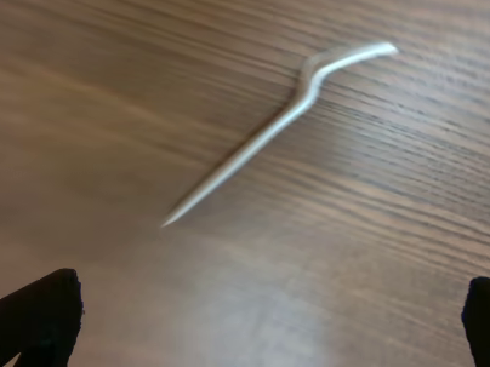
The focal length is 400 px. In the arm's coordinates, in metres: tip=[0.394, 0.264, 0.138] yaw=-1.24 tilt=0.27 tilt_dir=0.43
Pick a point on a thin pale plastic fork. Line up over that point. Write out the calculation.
Thin pale plastic fork: pixel (336, 58)
Going straight down, the gripper lands at: (279, 161)
Error right in the picture ≈ 0.032 m
Error up in the picture ≈ 0.061 m
Picture right, in the arm's axes = (cos(yaw), sin(yaw)) = (cos(-1.24), sin(-1.24)) = (0.325, -0.946)
Picture up, in the arm's axes = (-sin(yaw), cos(yaw)) = (0.946, 0.325)
Move = error right * picture right + error up * picture up = 0.032 * (0.325, -0.946) + 0.061 * (0.946, 0.325) = (0.068, -0.010) m
Goal = tip + move = (0.394, 0.264) + (0.068, -0.010) = (0.462, 0.254) m
Distance to move = sqrt(0.068^2 + (-0.010)^2) = 0.069 m
Lined up to begin with (within 0.02 m)? 0.069 >= 0.02, so no
